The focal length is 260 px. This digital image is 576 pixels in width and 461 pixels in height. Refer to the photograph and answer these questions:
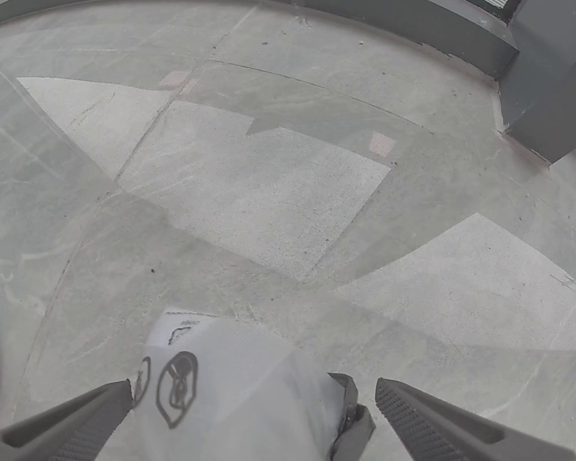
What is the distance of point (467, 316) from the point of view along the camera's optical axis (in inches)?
5.82

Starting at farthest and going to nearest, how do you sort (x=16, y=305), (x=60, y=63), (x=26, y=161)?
(x=60, y=63) > (x=26, y=161) > (x=16, y=305)

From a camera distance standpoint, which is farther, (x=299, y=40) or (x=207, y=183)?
(x=299, y=40)

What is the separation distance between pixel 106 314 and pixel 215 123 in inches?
5.96

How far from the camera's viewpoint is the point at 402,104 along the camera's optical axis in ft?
0.669

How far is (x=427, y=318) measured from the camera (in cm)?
14.6

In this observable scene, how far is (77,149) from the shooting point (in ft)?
0.548

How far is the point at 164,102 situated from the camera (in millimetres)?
188

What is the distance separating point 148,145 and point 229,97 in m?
0.074

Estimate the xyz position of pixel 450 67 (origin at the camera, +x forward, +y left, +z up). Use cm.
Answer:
(23.1, -17.3, 17.0)

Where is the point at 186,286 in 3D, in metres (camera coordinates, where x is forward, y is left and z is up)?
(0.141, 0.058, -0.032)

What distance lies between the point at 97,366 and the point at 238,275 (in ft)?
0.341

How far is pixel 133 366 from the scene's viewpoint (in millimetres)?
120

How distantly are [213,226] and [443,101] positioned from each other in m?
0.227

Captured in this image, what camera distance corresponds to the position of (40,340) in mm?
115

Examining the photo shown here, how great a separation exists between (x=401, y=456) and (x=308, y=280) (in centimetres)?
12.0

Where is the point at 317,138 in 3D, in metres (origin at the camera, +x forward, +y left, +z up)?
(0.184, -0.022, 0.066)

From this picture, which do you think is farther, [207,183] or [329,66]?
[329,66]

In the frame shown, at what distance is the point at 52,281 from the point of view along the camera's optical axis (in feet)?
0.426

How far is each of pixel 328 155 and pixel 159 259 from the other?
13.1 cm

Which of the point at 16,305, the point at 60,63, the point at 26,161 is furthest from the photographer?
the point at 60,63

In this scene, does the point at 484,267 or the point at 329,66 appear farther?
the point at 329,66

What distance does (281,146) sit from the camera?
179mm
